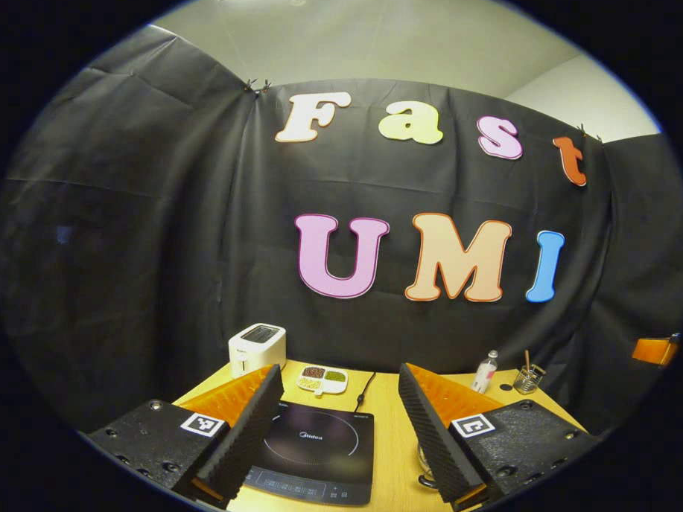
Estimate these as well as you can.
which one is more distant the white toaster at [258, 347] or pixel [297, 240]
pixel [297, 240]
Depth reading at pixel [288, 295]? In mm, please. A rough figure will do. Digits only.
779
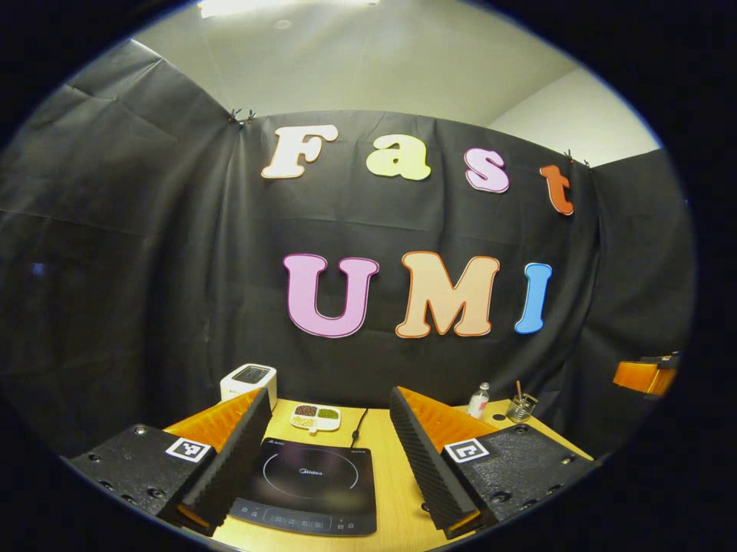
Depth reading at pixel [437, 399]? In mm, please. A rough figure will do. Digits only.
743
